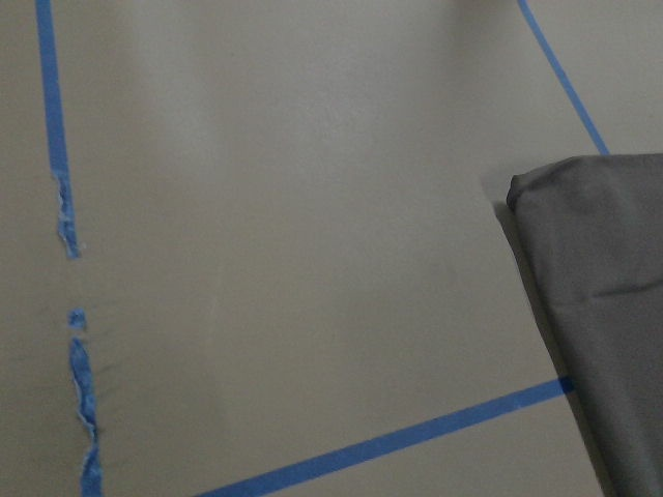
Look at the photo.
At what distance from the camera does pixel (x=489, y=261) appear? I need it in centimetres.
Approximately 32.8 cm
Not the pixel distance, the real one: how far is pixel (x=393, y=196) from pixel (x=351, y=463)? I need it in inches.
Approximately 6.8 in
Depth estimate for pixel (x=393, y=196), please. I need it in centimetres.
Approximately 33.2 cm
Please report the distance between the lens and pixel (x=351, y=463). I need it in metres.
Approximately 0.259 m
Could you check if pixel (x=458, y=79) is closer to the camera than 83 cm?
Yes
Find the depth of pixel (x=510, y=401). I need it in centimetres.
Approximately 29.2 cm
